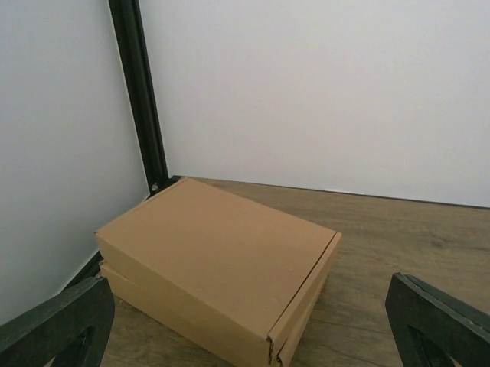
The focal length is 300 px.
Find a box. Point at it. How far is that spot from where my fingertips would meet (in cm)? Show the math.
Where the fingertips would meet: pixel (249, 295), depth ≈ 9.5 cm
Box: pixel (228, 269), depth ≈ 24.9 cm
Forward = object depth - fingertip depth = 24.9 - 9.5 = 15.4 cm
Right of the fingertips ≈ -1.7 cm
Down from the fingertips ≈ 3.4 cm
Straight-line distance = √(forward² + right² + down²) = √(15.4² + (-1.7)² + 3.4²) = 15.9 cm
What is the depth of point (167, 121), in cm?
51.0
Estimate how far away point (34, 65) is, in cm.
30.8
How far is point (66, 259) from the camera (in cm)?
37.5
